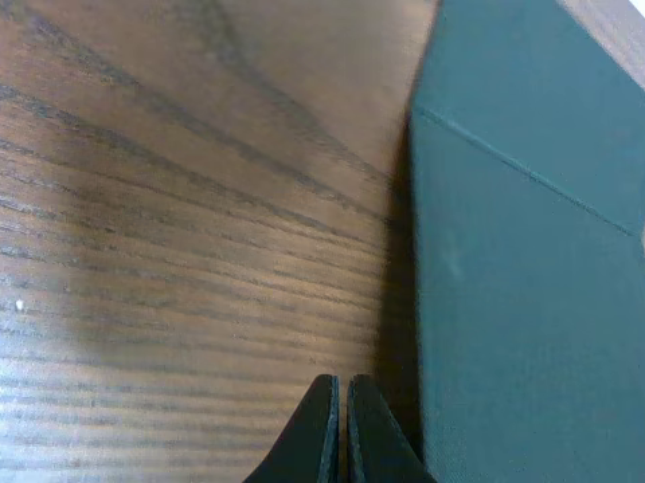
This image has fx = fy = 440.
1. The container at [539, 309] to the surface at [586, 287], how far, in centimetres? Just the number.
4.9
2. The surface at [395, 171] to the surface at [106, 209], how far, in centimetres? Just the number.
9.7
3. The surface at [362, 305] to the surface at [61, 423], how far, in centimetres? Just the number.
9.9
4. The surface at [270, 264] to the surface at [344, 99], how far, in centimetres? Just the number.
6.1
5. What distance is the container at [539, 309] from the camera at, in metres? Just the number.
0.169
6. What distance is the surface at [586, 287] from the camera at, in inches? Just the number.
7.9
